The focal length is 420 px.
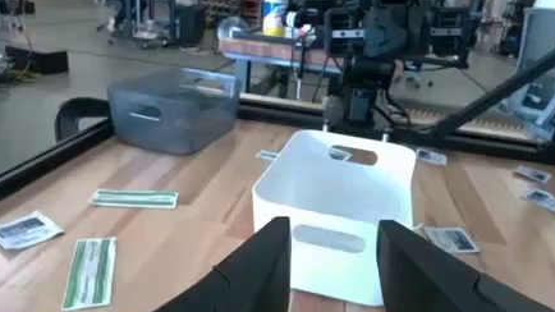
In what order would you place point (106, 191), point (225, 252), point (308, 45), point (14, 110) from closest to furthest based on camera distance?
point (225, 252) → point (106, 191) → point (308, 45) → point (14, 110)

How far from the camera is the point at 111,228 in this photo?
0.42 meters

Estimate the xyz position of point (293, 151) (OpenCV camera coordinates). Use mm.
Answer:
(19, -5, 469)

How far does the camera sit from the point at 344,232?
1.010ft

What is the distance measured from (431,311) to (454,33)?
21.67 inches

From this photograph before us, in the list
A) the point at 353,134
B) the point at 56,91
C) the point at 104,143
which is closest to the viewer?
the point at 104,143

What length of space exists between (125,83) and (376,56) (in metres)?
0.36

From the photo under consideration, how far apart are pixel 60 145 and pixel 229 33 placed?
1.46 m

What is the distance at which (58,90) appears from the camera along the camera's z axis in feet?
12.33

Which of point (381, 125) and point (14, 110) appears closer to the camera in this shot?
point (381, 125)

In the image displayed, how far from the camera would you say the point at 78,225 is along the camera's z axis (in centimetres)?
41.8

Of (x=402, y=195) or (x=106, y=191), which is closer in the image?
(x=402, y=195)

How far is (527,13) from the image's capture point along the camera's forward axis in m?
2.66

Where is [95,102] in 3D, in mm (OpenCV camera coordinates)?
(-274, -80, 647)

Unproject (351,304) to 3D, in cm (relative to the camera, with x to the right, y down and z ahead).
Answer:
(6.1, 12.4, 33.7)

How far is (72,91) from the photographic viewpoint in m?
3.74

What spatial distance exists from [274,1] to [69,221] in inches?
65.51

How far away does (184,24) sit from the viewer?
14.843 ft

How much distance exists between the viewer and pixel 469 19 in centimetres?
53.8

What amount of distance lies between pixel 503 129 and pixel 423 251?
0.85 m

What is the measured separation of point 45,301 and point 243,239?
0.17m

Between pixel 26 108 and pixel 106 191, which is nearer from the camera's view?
pixel 106 191

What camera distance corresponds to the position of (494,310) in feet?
0.20
